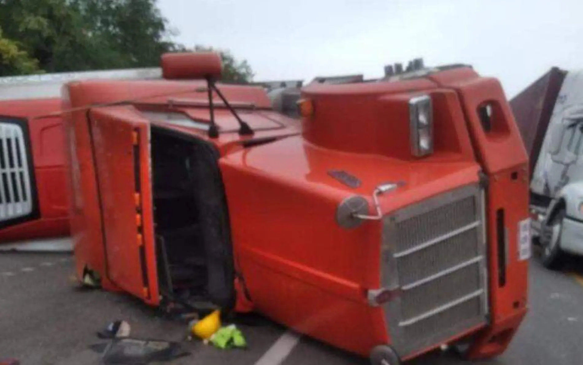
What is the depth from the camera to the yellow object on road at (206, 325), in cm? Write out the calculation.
Edges: (191, 331), (220, 313)
Actual span parallel to the image plane ≈ 23.4 cm
Apparent span = √((220 - 191)² + (331 - 313)²) = 34 px
Focal length ≈ 1010 px
Distance from the camera = focal length × actual span / apparent span = 1010 × 23.4 / 34 = 695.1 cm
